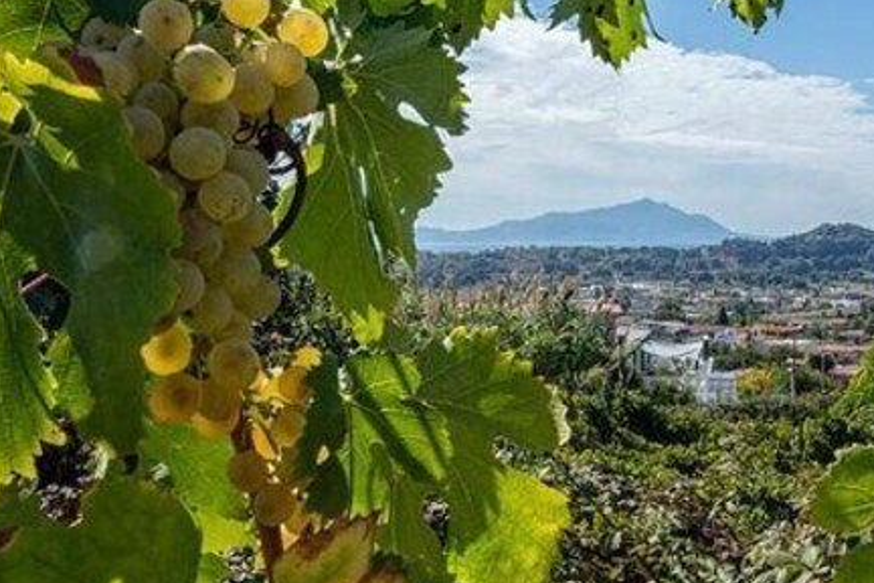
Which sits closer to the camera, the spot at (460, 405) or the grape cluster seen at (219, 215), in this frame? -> the grape cluster seen at (219, 215)
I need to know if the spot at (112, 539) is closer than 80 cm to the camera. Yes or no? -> yes
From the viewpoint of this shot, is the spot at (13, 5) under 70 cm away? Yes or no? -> yes
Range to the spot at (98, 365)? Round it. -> 47 cm
